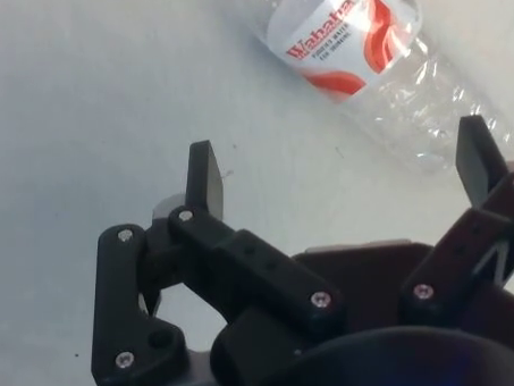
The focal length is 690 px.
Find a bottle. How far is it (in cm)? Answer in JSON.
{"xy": [334, 16], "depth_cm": 32.4}
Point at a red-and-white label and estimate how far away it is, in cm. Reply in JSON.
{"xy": [363, 27], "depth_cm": 32.9}
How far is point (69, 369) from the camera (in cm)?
57.5
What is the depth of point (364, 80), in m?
0.344
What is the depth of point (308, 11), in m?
0.328
